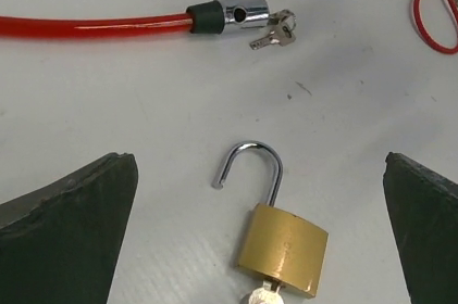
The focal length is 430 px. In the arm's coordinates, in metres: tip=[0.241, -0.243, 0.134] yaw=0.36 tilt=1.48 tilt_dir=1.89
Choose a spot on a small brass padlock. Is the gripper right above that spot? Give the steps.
Small brass padlock: at (284, 245)
Spot straight below the gripper: (187, 250)
Error right in the picture: about 0.051 m
Error up in the picture: about 0.003 m
Picture right, in the arm's axes = (cos(yaw), sin(yaw)) = (cos(0.36), sin(0.36)) = (0.936, 0.352)
Picture up, in the arm's axes = (-sin(yaw), cos(yaw)) = (-0.352, 0.936)
Move = error right * picture right + error up * picture up = 0.051 * (0.936, 0.352) + 0.003 * (-0.352, 0.936) = (0.047, 0.021) m
Goal = tip + move = (0.241, -0.243) + (0.047, 0.021) = (0.288, -0.222) m
Distance to move = sqrt(0.047^2 + 0.021^2) = 0.051 m
Lined up (within 0.02 m)? 0.051 >= 0.02, so no
